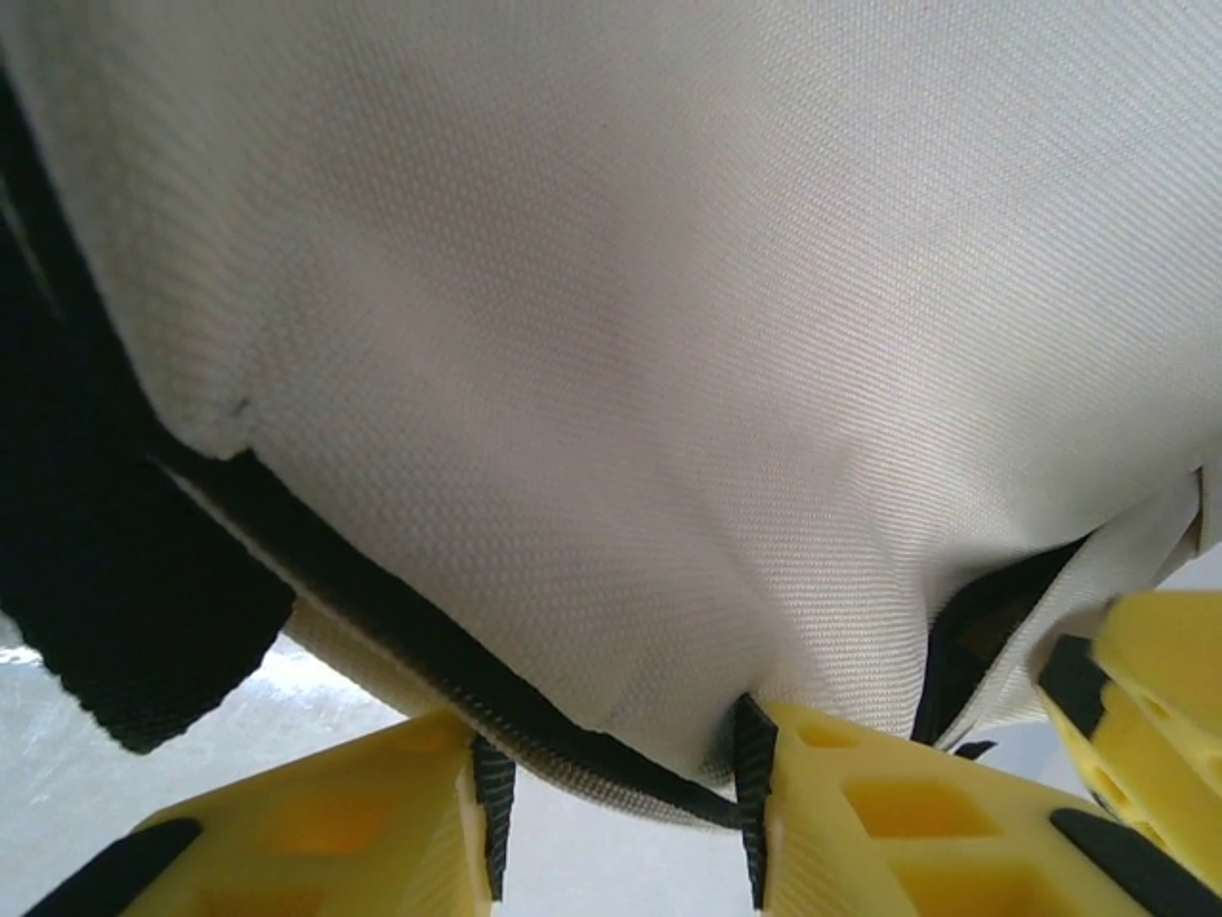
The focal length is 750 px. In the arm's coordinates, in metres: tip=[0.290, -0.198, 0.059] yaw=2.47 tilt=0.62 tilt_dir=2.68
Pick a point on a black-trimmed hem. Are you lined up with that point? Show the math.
Black-trimmed hem: at (384, 633)
Where the gripper would land if lowered straight down: (626, 732)
Error right in the image ≈ -0.029 m
Error up in the image ≈ 0.028 m
Image right, in the arm's axes = (cos(yaw), sin(yaw)) = (cos(2.47), sin(2.47)) = (-0.783, 0.622)
Image up, in the arm's axes = (-sin(yaw), cos(yaw)) = (-0.622, -0.783)
Move = error right · image right + error up · image up = -0.029 · (-0.783, 0.622) + 0.028 · (-0.622, -0.783) = (0.005, -0.040) m
Goal = tip + move = (0.290, -0.198) + (0.005, -0.040) = (0.295, -0.238) m
Distance to move = √(0.005² + (-0.040)²) = 0.040 m
Lined up (within 0.02 m)? 0.040 ≥ 0.02, so no
